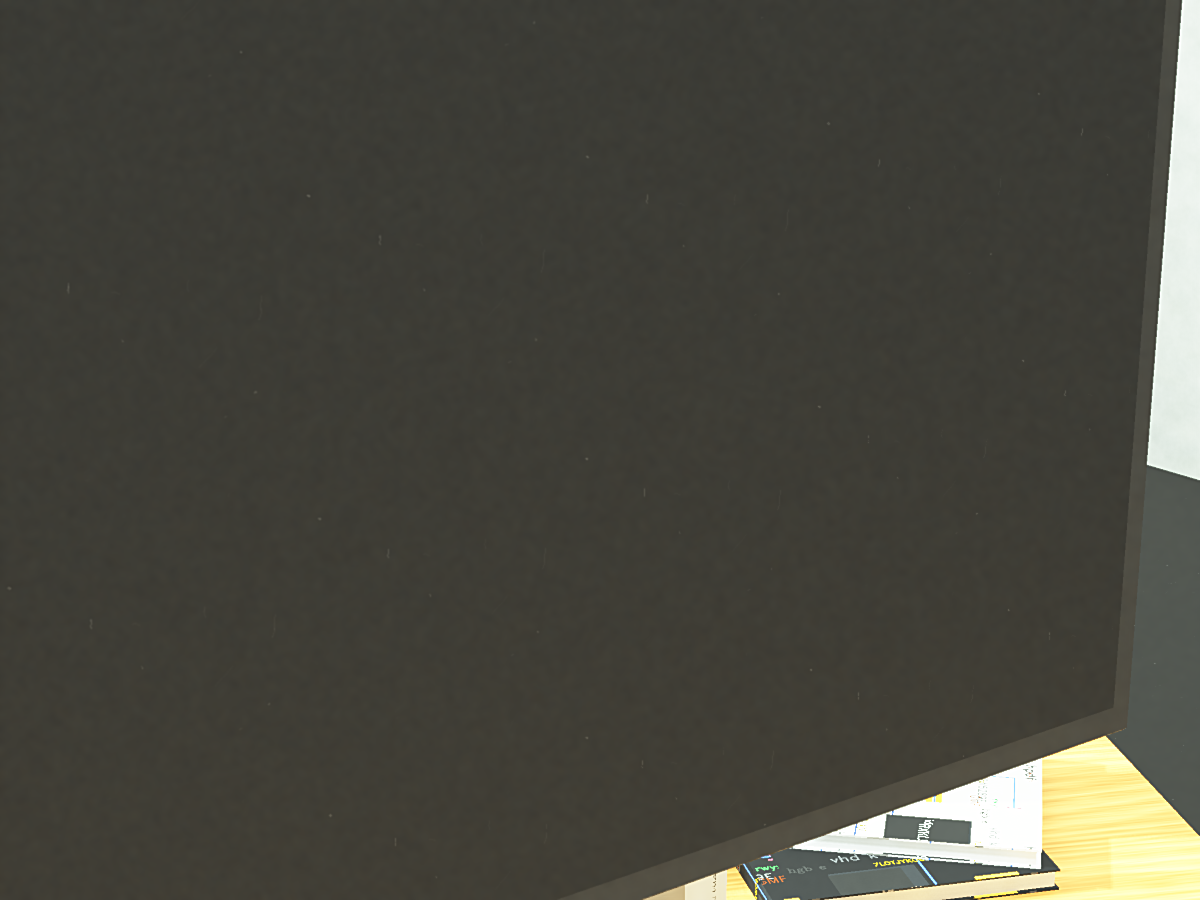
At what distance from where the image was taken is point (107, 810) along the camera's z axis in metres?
0.672

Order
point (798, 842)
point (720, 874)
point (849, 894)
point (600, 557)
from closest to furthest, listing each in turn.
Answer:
point (600, 557), point (798, 842), point (720, 874), point (849, 894)

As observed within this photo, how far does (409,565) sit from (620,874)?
0.147 m

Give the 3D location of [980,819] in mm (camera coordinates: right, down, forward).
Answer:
(175, 170, 1119)

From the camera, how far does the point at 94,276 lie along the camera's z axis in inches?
24.75

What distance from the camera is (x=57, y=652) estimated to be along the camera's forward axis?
65.0 centimetres

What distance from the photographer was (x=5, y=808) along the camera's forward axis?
0.653m

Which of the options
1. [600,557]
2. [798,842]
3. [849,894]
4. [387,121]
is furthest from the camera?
[849,894]

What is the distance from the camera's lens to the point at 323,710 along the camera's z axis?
2.318 feet

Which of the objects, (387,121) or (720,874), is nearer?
(387,121)

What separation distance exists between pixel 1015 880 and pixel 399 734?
17.90 inches

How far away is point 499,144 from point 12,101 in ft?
0.482

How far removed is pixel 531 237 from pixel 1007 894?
50.6cm

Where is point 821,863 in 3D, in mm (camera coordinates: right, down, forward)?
(100, 187, 1098)

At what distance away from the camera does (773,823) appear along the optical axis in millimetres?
830

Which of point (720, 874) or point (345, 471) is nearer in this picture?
point (345, 471)

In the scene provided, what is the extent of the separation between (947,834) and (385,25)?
0.573m

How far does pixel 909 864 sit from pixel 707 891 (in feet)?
0.474

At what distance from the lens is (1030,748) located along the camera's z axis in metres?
0.901

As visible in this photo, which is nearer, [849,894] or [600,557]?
[600,557]

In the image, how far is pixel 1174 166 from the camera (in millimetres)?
4314

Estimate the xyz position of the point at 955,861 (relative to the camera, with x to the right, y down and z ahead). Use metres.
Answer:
(0.161, 0.186, 1.100)

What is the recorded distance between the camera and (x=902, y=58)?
30.51 inches
